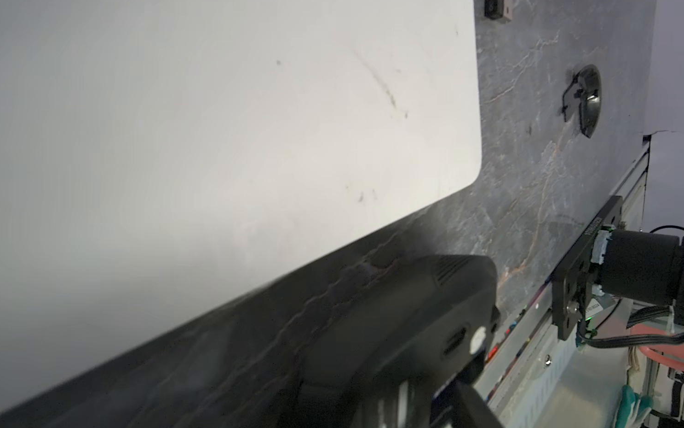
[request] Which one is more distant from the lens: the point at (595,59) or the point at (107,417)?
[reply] the point at (595,59)
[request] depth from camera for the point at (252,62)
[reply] 0.073 meters
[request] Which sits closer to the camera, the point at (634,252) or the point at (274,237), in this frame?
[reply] the point at (274,237)
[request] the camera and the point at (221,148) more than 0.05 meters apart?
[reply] yep
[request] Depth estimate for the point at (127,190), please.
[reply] 0.061 meters
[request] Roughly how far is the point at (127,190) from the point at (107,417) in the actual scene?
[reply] 0.048 meters
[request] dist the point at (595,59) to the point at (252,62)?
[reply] 0.298 meters
